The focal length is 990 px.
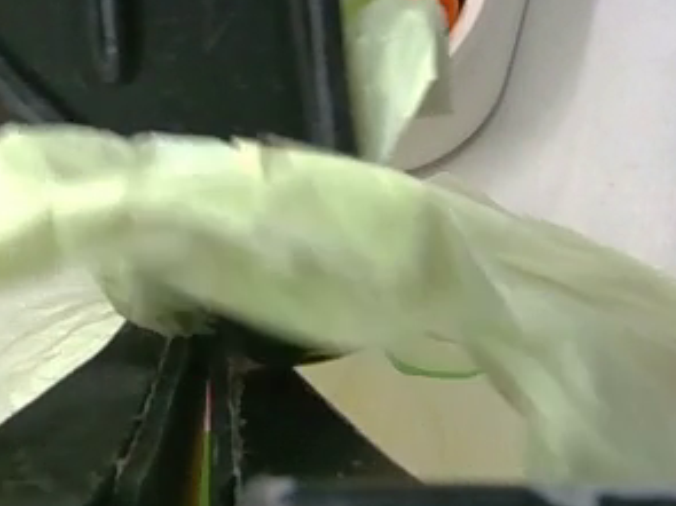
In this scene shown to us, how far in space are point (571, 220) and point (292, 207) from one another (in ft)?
1.131

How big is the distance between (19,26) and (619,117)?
368 mm

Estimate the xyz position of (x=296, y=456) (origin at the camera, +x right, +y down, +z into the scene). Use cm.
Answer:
(-0.4, 1.7, 8.2)

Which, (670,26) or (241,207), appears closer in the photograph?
(241,207)

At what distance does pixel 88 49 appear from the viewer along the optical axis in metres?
0.103

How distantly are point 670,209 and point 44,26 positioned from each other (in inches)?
13.48

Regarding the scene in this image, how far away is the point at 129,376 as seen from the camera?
0.101m

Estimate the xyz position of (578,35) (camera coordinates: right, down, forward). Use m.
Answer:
(0.110, -0.101, 0.467)

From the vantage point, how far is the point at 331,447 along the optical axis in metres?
0.084

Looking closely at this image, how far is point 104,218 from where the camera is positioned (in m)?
0.086

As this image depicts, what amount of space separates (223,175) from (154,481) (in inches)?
1.09

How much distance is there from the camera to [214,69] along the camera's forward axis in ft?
0.345

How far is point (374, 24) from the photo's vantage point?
0.379 feet

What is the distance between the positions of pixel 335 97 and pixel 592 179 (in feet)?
1.114

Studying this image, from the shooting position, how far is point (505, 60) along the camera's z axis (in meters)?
0.449

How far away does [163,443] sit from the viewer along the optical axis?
8.8 cm

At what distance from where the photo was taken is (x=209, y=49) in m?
0.105

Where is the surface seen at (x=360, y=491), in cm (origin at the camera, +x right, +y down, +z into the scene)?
(0.1, 0.8, 3.4)
